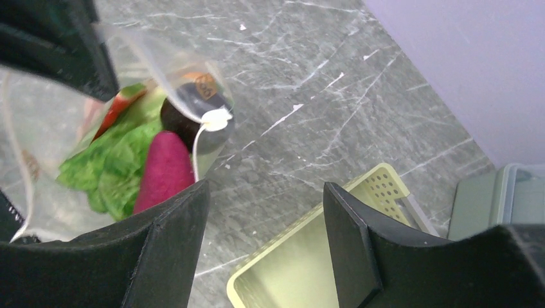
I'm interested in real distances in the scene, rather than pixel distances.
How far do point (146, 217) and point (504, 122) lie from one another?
2.144ft

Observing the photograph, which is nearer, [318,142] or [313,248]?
[313,248]

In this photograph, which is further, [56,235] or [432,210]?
[432,210]

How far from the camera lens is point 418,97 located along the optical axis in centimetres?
57.9

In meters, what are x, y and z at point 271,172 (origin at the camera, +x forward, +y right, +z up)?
(0.462, -0.010, -0.033)

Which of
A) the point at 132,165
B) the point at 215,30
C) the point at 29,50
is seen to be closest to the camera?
the point at 29,50

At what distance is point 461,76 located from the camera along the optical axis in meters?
0.54

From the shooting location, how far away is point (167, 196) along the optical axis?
21.4cm

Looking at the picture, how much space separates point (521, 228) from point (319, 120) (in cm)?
48.0

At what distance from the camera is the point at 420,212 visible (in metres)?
0.42

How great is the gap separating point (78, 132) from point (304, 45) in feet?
1.33

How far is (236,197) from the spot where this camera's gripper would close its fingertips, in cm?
30.0

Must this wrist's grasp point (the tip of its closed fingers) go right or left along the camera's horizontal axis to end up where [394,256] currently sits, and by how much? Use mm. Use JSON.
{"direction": "right", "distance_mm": 31}

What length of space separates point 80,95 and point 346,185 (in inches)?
17.01

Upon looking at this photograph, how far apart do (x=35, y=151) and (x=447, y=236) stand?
689 millimetres

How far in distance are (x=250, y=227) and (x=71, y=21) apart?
35.4 centimetres

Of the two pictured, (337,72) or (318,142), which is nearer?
(318,142)

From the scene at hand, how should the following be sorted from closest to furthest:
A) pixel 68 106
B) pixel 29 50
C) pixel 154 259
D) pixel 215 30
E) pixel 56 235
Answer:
pixel 154 259 < pixel 29 50 < pixel 56 235 < pixel 68 106 < pixel 215 30

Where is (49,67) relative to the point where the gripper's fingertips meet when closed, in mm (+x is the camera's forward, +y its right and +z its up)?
(2, -119, 65)

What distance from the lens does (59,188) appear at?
381 millimetres

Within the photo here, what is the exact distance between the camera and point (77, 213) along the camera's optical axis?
0.38 m

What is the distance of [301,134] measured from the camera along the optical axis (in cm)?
49.2

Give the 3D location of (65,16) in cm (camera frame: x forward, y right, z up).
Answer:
(13.4, -10.3, 6.6)

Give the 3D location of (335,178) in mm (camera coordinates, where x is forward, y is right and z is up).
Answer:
(490, 102, -46)

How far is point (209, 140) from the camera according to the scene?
0.20 meters

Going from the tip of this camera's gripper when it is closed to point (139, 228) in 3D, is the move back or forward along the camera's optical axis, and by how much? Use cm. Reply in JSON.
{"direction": "back", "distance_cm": 6.6}

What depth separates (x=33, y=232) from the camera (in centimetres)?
36.3
